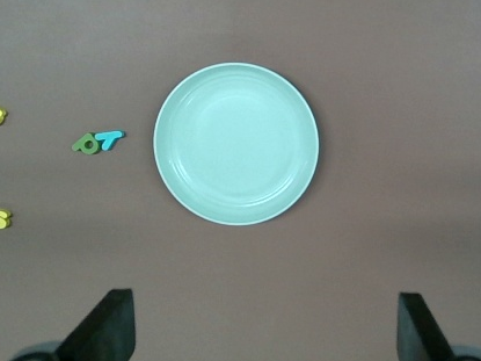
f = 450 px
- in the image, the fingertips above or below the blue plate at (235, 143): below
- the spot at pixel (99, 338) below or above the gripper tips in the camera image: below
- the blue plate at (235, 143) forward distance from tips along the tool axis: 40 cm
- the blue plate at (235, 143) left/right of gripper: left
